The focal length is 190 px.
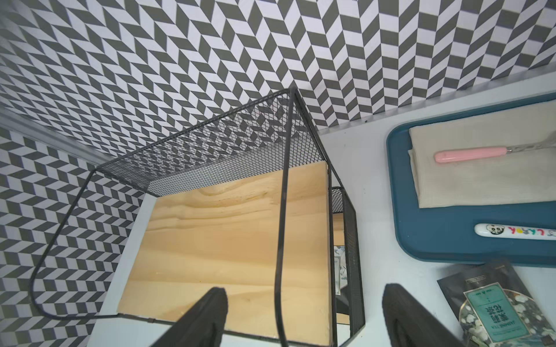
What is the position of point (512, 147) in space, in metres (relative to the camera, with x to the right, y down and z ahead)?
(0.341, -0.045, 0.293)

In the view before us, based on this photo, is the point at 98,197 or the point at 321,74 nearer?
the point at 321,74

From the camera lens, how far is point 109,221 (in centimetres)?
64.7

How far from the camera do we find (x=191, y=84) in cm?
39.4

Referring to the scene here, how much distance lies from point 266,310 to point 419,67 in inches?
16.66

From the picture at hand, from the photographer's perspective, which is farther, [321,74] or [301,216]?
[321,74]

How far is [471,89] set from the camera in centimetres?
36.6

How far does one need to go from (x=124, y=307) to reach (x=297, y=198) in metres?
0.252

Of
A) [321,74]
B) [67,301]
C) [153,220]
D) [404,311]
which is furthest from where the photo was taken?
[67,301]

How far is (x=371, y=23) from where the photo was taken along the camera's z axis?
0.960ft

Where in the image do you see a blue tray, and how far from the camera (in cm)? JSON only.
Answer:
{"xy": [445, 240], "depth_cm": 28.2}

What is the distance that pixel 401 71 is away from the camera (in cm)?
35.3

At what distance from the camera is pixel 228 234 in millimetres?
218

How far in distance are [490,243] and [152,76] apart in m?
0.614

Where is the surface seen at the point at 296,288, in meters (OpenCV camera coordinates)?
(0.008, 0.085, 0.163)

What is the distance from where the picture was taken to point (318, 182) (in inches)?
7.84

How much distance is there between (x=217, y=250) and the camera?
21.5 centimetres

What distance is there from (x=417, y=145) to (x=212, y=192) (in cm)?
35.8
